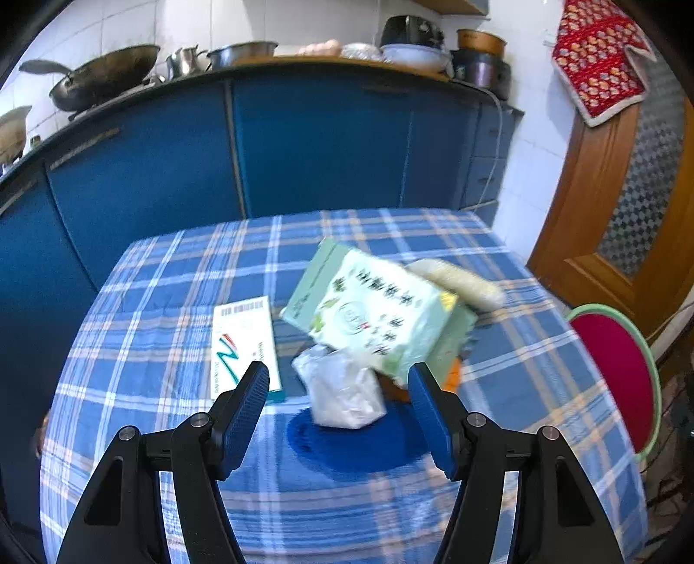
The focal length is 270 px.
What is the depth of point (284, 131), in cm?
45.6
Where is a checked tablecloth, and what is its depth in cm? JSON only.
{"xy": [152, 303], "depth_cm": 23.8}
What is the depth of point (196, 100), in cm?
32.1
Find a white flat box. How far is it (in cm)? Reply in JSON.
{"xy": [243, 342], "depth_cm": 18.5}
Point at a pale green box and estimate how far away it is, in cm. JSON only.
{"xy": [377, 313], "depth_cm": 14.5}
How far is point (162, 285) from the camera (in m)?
0.26
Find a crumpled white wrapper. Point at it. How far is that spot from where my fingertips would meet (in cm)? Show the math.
Where the fingertips would meet: at (340, 366), depth: about 13.1 cm
Crumpled white wrapper: at (342, 390), depth: about 11.7 cm
Forward = object depth - fingertip depth = 11.7 - 13.1 = -1.4 cm
Right of the fingertips: about 0.1 cm
Down from the fingertips: about 0.8 cm
Distance = sqrt(forward^2 + right^2 + down^2) = sqrt((-1.4)^2 + 0.1^2 + 0.8^2) = 1.6 cm
